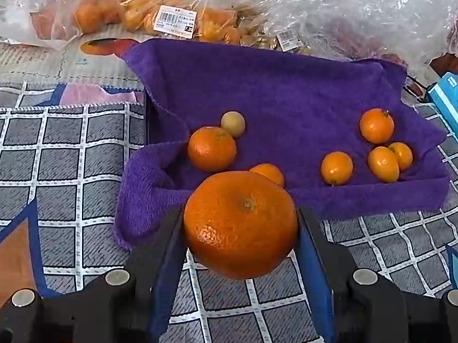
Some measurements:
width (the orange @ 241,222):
3.9 cm
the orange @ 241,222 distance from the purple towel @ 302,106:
29.4 cm
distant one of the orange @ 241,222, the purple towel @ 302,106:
the purple towel
